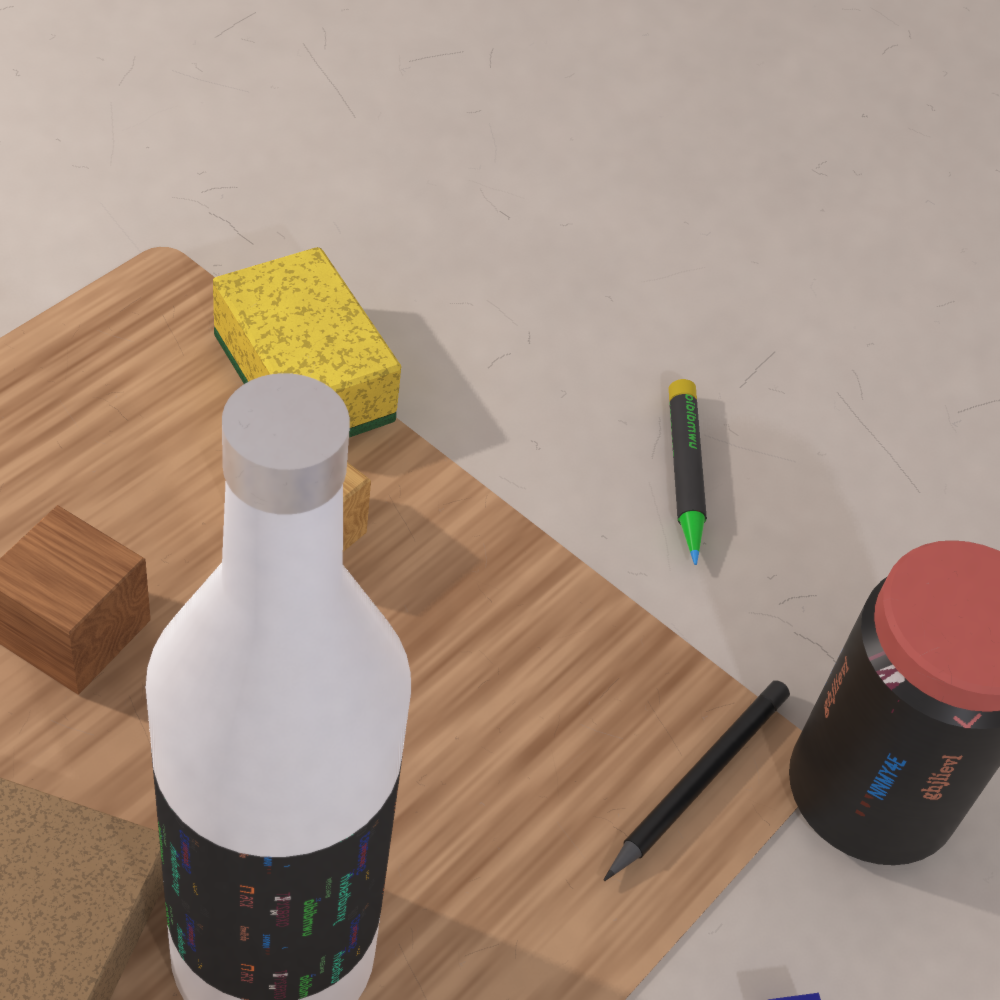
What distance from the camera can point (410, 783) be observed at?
0.685 metres

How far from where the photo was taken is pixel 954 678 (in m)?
0.585

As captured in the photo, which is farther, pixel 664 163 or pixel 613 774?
pixel 664 163

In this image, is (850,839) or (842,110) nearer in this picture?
(850,839)

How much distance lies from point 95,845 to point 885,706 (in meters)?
0.291

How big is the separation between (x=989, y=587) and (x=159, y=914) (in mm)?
329

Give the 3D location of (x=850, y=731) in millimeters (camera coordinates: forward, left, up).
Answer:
(636, -131, -86)

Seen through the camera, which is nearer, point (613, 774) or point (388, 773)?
point (388, 773)

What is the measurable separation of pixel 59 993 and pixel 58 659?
0.143m

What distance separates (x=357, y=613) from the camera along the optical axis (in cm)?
46.1

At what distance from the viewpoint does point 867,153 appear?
0.969 m

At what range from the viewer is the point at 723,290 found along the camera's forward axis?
0.886 metres

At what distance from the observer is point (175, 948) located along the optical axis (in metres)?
0.593

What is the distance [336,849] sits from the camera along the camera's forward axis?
1.655 ft

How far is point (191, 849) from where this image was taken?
510 millimetres

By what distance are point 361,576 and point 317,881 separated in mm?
244

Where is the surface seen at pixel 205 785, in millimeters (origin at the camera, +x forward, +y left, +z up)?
(472, 82, -79)

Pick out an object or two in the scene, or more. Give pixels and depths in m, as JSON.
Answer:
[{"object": "pen", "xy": [699, 776], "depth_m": 0.691}, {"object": "jar", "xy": [908, 710], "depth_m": 0.602}]
